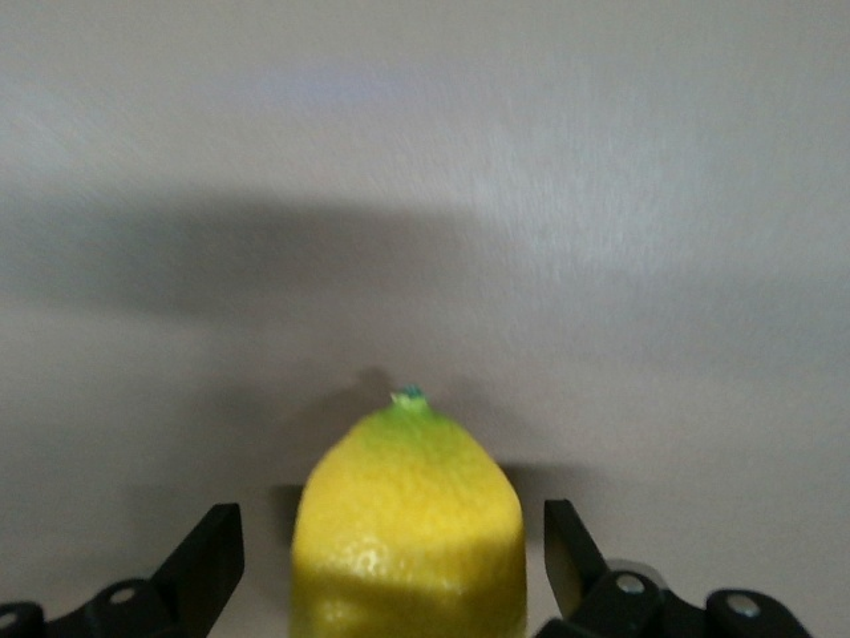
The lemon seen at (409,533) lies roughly 0.06 metres from the fingertips.
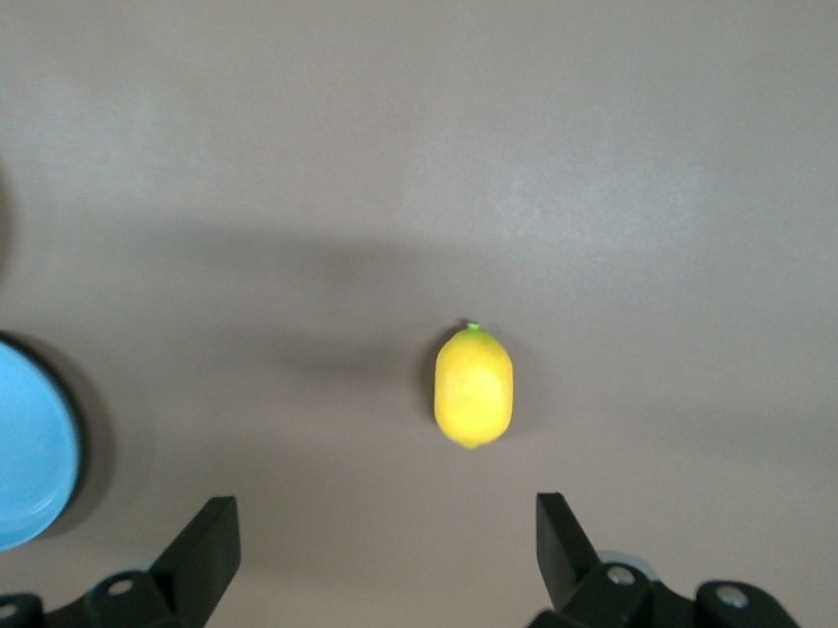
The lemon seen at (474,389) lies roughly 0.18 metres from the fingertips.
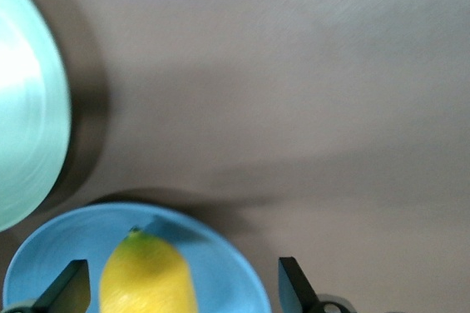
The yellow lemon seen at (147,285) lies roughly 0.04 metres from the fingertips.
